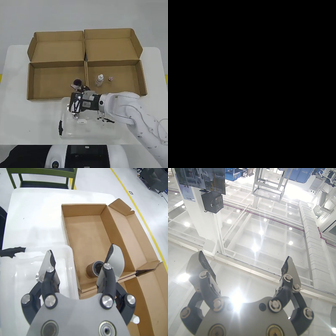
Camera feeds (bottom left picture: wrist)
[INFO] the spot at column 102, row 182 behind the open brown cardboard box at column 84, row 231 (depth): 1.26 meters.
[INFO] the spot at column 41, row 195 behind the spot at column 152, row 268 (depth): 0.10 meters.
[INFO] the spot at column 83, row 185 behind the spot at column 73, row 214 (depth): 1.06 meters.
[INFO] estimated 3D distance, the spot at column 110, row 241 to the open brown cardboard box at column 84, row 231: 0.13 meters.
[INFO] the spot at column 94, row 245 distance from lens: 0.34 meters.
